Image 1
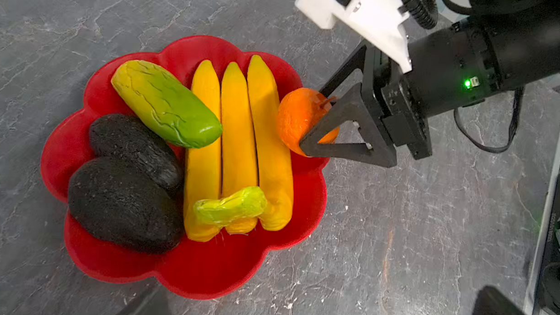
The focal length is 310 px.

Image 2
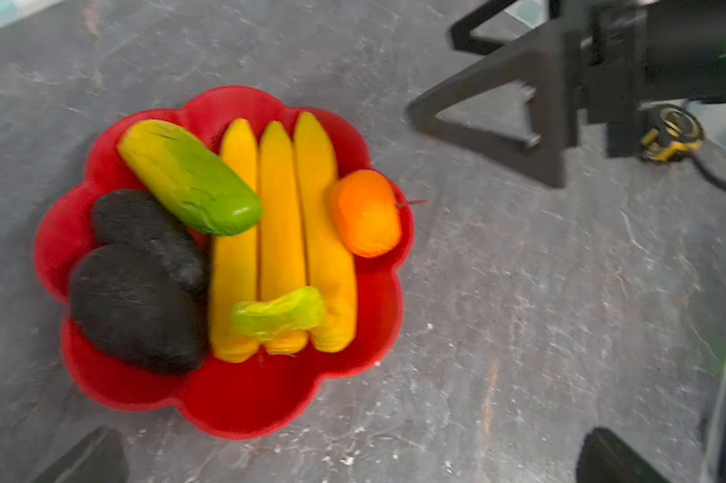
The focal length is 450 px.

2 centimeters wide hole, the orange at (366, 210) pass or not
No.
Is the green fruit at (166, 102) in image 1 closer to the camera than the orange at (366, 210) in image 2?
Yes.
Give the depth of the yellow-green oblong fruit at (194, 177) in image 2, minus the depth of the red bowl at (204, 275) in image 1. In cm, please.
5.7 centimeters.
